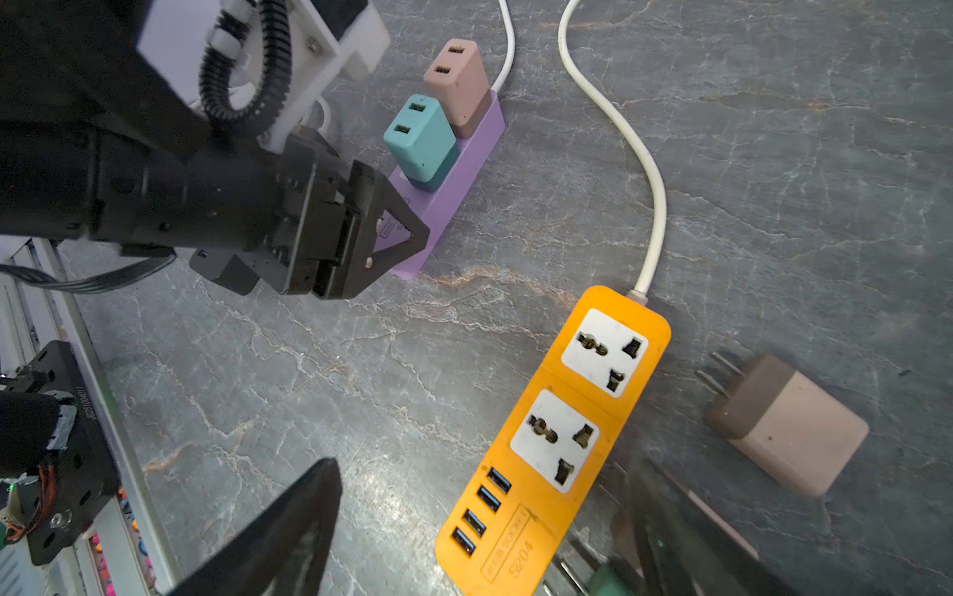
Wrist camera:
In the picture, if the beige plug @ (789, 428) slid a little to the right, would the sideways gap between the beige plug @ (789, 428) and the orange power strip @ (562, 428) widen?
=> yes
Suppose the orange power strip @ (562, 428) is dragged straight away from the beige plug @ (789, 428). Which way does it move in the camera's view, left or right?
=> left
